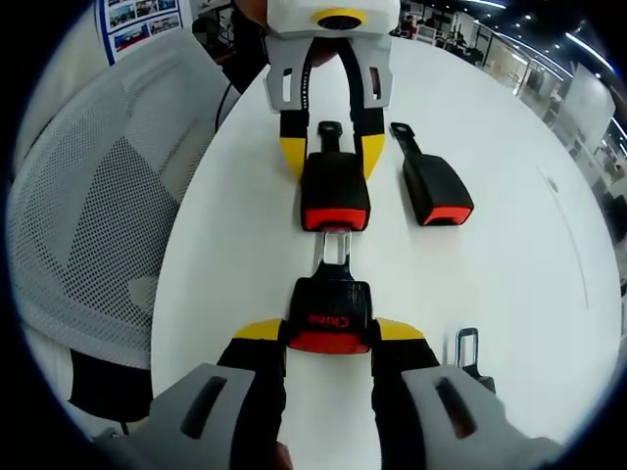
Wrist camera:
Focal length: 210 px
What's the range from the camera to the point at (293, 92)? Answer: 126 mm
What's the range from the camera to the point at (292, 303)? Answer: 122 mm
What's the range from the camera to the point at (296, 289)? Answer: 127 mm
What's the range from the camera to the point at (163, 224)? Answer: 183 mm
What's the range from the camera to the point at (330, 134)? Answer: 212 mm
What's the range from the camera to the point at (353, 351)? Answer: 104 mm
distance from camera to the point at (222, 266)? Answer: 150 mm
